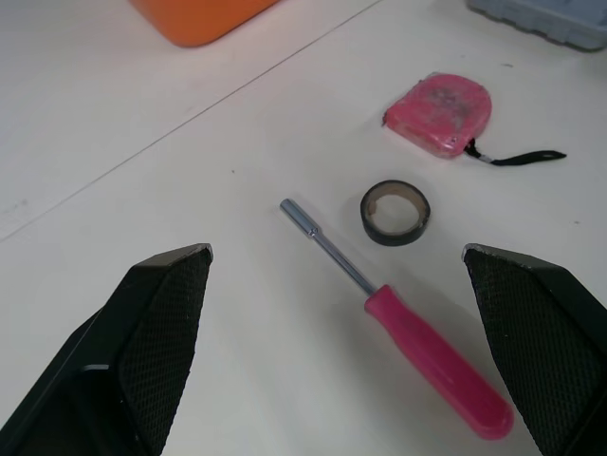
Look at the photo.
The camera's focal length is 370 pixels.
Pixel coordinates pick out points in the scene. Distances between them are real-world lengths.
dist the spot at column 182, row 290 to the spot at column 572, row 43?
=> About 34.3 cm, straight-line.
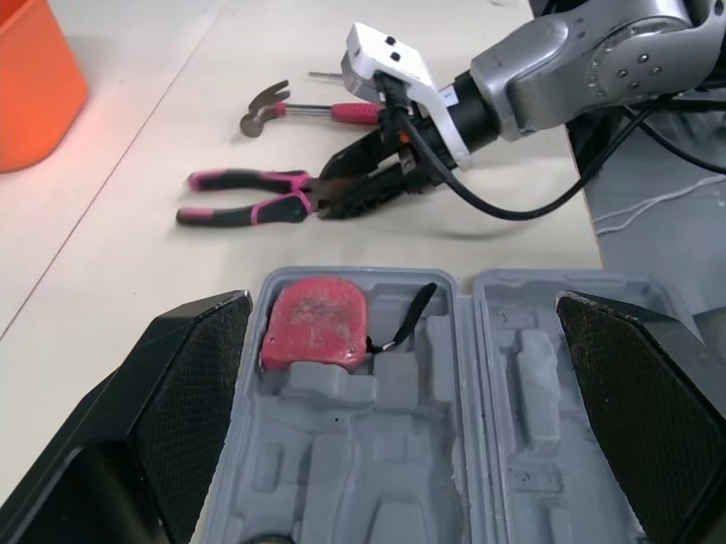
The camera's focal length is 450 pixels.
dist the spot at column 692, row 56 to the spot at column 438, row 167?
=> About 14.7 cm, straight-line.
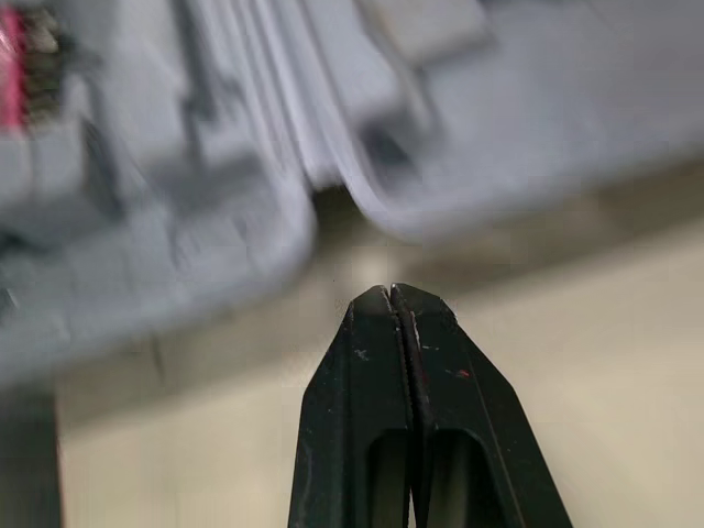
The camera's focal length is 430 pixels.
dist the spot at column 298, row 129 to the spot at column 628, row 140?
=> About 7.6 cm, straight-line.
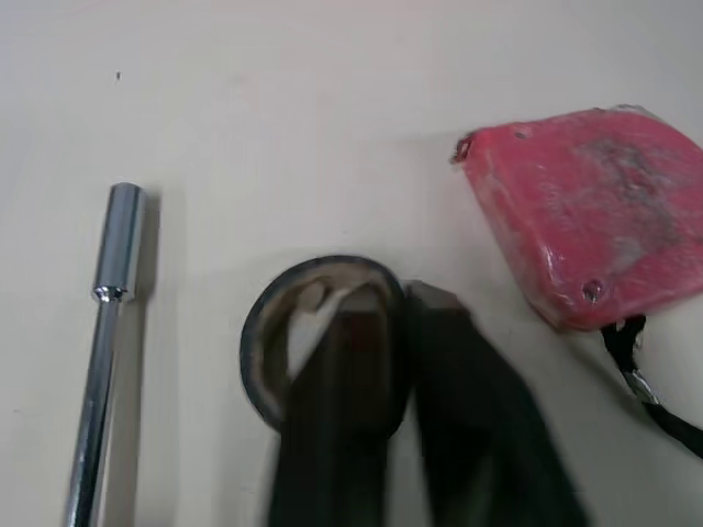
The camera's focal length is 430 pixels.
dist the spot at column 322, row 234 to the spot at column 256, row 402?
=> About 4.9 cm, straight-line.
